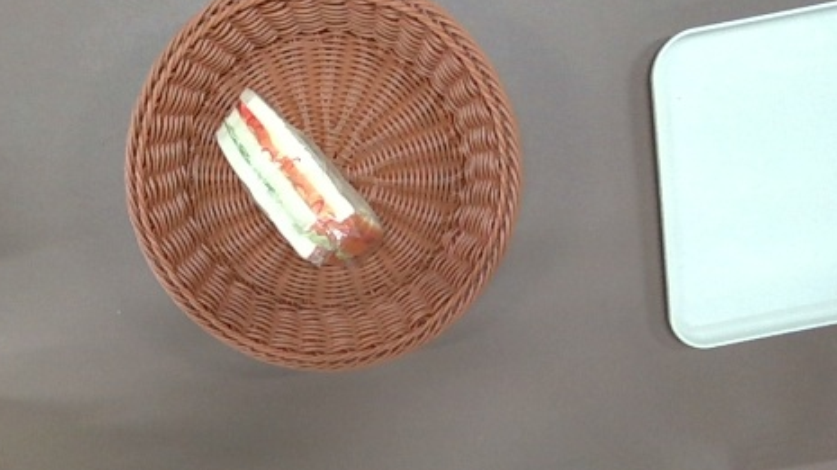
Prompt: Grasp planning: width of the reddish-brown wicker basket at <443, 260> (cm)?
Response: around 29.0 centimeters

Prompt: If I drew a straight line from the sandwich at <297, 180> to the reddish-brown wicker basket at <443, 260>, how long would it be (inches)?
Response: around 6.0 inches

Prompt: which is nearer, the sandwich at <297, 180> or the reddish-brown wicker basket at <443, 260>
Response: the sandwich

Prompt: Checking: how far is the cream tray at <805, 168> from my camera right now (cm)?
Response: around 57.6 centimeters

